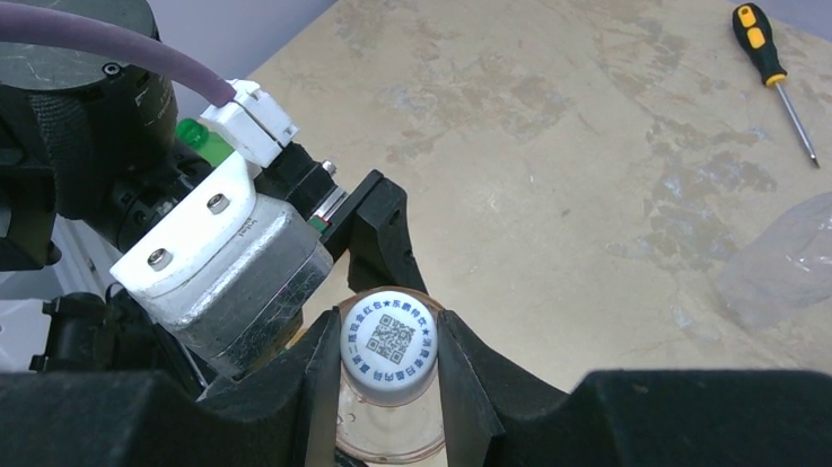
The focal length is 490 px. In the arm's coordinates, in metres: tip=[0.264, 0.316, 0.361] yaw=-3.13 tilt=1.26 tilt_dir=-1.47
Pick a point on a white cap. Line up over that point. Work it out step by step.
White cap: pixel (387, 336)
Going straight down, the gripper lands at: (390, 322)
Error right in the picture ≈ 0.002 m
Error up in the picture ≈ -0.006 m
Picture right, in the arm's axes = (cos(yaw), sin(yaw)) = (cos(-3.13), sin(-3.13)) = (-1.000, -0.012)
Picture up, in the arm's axes = (-sin(yaw), cos(yaw)) = (0.012, -1.000)
Move = error right * picture right + error up * picture up = 0.002 * (-1.000, -0.012) + (-0.006) * (0.012, -1.000) = (-0.002, 0.006) m
Target = tip + move = (0.264, 0.316) + (-0.002, 0.006) = (0.262, 0.322) m
Distance to move = sqrt((-0.002)^2 + 0.006^2) = 0.006 m
Lined up already (within 0.02 m)? 0.006 < 0.02, so yes
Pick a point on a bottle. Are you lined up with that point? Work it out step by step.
Bottle: pixel (803, 264)
Going straight down, the gripper lands at: (390, 322)
Error right in the picture ≈ 0.212 m
Error up in the picture ≈ 0.072 m
Picture right, in the arm's axes = (cos(yaw), sin(yaw)) = (cos(-3.13), sin(-3.13)) = (-1.000, -0.012)
Picture up, in the arm's axes = (-sin(yaw), cos(yaw)) = (0.012, -1.000)
Move = error right * picture right + error up * picture up = 0.212 * (-1.000, -0.012) + 0.072 * (0.012, -1.000) = (-0.211, -0.075) m
Target = tip + move = (0.264, 0.316) + (-0.211, -0.075) = (0.053, 0.241) m
Distance to move = sqrt((-0.211)^2 + (-0.075)^2) = 0.224 m
Lined up (within 0.02 m)? 0.224 >= 0.02, so no
